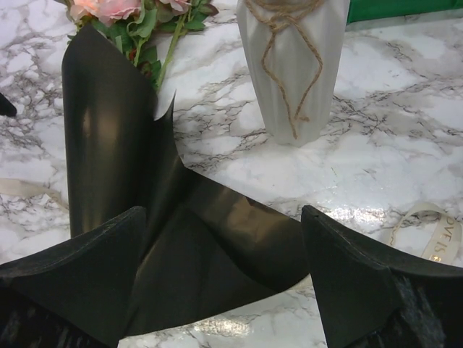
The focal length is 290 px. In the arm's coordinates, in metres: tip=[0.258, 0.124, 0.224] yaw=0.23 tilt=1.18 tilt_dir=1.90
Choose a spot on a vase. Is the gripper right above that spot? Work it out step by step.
Vase: pixel (291, 38)
Where the gripper would land: (266, 239)
Offset right in the image: about 0.043 m
Offset up in the image: about 0.113 m
Image right, in the arm's axes = (cos(yaw), sin(yaw)) = (cos(0.23), sin(0.23)) = (0.974, 0.228)
Image up, in the arm's axes = (-sin(yaw), cos(yaw)) = (-0.228, 0.974)
Move = offset right * image right + offset up * image up = 0.043 * (0.974, 0.228) + 0.113 * (-0.228, 0.974) = (0.016, 0.120) m
Goal = tip + move = (0.258, 0.124) + (0.016, 0.120) = (0.274, 0.244) m
Length of the move = sqrt(0.016^2 + 0.120^2) = 0.121 m
Lined up (within 0.02 m)? 0.121 >= 0.02, so no
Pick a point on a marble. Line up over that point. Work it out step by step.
Marble: pixel (386, 154)
Where the gripper would land: (266, 239)
Offset right in the image: about 0.148 m
Offset up in the image: about 0.099 m
Image right, in the arm's axes = (cos(yaw), sin(yaw)) = (cos(0.23), sin(0.23)) = (0.974, 0.228)
Image up, in the arm's axes = (-sin(yaw), cos(yaw)) = (-0.228, 0.974)
Move = offset right * image right + offset up * image up = 0.148 * (0.974, 0.228) + 0.099 * (-0.228, 0.974) = (0.122, 0.130) m
Goal = tip + move = (0.258, 0.124) + (0.122, 0.130) = (0.380, 0.254) m
Length of the move = sqrt(0.122^2 + 0.130^2) = 0.178 m
Lined up already (within 0.02 m)? 0.178 >= 0.02, so no
